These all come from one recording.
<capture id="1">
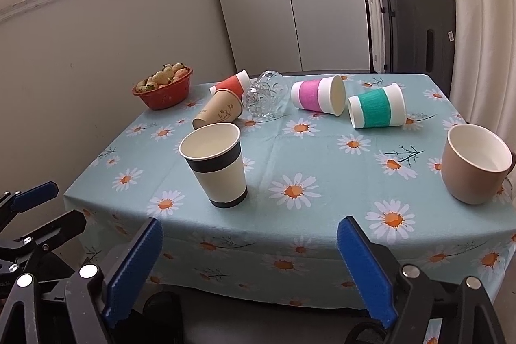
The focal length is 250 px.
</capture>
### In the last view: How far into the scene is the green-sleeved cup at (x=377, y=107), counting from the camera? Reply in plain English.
The camera is separated from the green-sleeved cup at (x=377, y=107) by 35.6 cm.

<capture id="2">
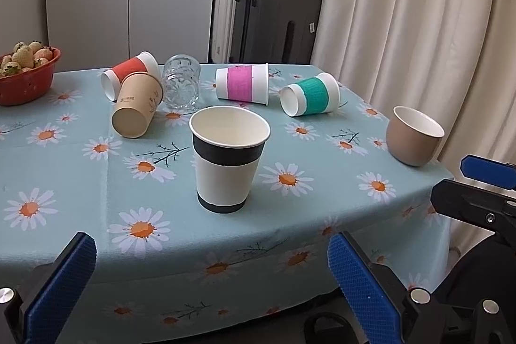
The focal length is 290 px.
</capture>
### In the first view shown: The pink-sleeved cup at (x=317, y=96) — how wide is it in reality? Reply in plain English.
Width-wise, the pink-sleeved cup at (x=317, y=96) comes in at 6.4 cm.

